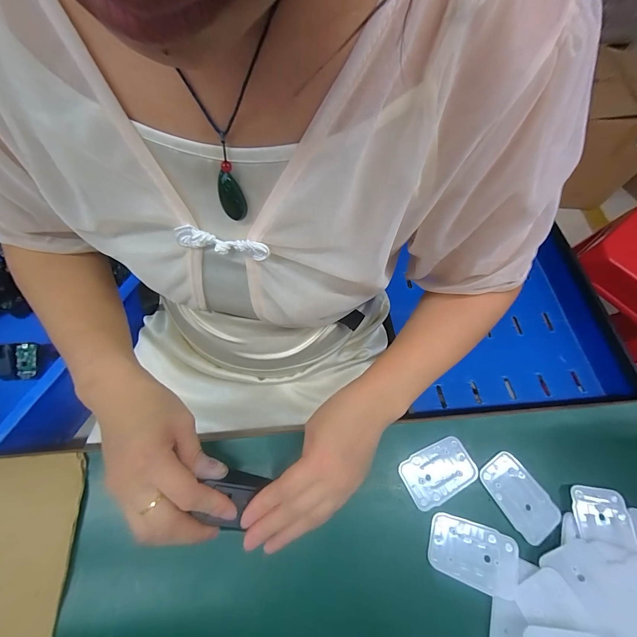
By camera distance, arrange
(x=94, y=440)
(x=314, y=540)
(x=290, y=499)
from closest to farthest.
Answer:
(x=290, y=499) → (x=314, y=540) → (x=94, y=440)

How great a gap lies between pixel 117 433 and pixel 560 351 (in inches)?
31.13

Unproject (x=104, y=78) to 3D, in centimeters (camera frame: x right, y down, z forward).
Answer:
(-10.8, -12.1, 14.9)

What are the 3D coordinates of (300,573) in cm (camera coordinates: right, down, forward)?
(-1.6, 22.2, 25.7)

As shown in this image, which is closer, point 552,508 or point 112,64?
point 112,64

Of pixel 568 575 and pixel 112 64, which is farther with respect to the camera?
pixel 568 575

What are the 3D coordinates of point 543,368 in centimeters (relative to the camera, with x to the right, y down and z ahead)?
(47.4, 10.6, 62.3)

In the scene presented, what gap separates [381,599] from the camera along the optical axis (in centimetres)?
24.4

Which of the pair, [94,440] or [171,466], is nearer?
[171,466]

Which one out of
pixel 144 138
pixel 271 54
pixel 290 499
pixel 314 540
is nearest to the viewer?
pixel 271 54

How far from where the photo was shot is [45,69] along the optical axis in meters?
0.15

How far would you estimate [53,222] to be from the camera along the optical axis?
256 millimetres

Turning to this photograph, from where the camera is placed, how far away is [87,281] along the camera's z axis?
27.8 cm

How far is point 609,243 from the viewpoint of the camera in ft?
2.77

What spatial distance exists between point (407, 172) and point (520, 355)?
2.055 ft

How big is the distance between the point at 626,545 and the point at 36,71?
1.722 feet

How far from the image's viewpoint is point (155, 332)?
0.47 metres

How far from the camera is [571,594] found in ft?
0.76

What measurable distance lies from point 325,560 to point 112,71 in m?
0.37

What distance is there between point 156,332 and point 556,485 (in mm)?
533

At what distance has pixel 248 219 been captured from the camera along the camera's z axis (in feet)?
0.65

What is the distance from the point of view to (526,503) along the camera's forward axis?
0.27 metres

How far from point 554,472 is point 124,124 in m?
0.44
